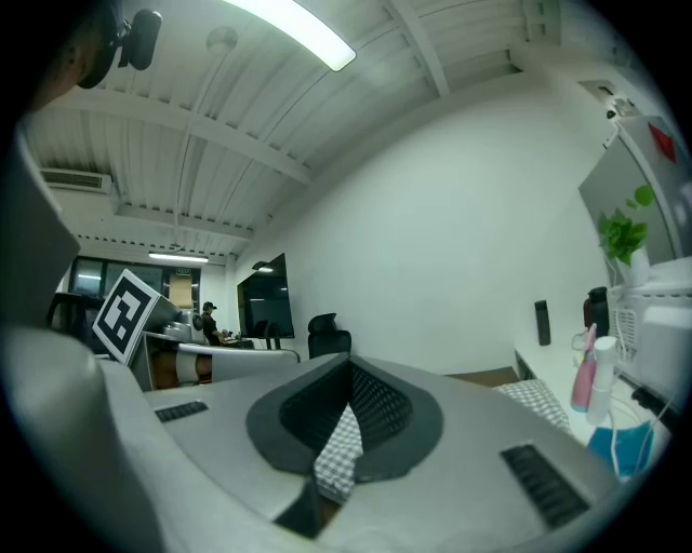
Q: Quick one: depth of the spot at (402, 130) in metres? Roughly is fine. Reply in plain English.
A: Close to 1.1 m.
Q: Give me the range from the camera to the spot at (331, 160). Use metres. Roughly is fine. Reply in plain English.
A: I'd estimate 1.6 m.
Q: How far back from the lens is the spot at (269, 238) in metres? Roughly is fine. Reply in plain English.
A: Around 2.3 m.
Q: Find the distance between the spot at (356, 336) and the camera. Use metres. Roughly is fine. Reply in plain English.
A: That's 1.3 m.
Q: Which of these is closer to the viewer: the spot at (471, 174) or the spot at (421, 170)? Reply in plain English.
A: Pretty sure it's the spot at (471, 174).
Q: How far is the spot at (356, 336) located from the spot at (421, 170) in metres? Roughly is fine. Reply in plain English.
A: My estimate is 1.4 m.
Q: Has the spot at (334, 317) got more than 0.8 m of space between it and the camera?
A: Yes
